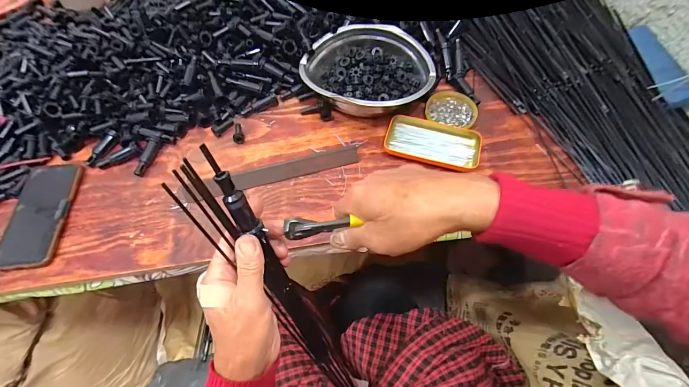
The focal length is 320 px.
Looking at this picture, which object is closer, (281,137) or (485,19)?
(281,137)

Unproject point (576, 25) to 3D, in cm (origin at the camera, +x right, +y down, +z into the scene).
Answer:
(43.5, -31.6, 60.2)

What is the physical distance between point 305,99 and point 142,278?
0.39 metres

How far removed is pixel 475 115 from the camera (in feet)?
1.79

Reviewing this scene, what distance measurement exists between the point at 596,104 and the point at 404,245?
1.652ft

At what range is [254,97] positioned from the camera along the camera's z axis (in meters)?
0.58

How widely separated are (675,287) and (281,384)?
51.4cm

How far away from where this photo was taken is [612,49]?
565mm

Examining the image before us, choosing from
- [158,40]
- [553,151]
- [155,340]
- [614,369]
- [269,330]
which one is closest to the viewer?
[269,330]

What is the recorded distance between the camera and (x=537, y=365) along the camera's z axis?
2.109 feet

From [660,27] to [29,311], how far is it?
1357mm

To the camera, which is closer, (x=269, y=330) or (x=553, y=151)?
(x=269, y=330)

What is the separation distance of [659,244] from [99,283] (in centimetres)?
61.0

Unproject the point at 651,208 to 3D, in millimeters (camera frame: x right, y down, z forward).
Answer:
(183, 9, 192)

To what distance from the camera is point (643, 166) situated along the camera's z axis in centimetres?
47.6

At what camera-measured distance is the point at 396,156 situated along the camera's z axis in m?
0.52

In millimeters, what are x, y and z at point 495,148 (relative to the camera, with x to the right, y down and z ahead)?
(246, -73, 524)

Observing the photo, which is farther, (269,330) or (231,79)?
(231,79)

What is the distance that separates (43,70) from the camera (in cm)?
53.7

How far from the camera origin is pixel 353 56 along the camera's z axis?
579mm

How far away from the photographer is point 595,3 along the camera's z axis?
62.8 centimetres

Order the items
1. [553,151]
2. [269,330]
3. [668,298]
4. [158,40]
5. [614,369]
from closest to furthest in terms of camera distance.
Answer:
[668,298] → [269,330] → [614,369] → [553,151] → [158,40]

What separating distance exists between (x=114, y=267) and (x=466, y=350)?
0.54 meters
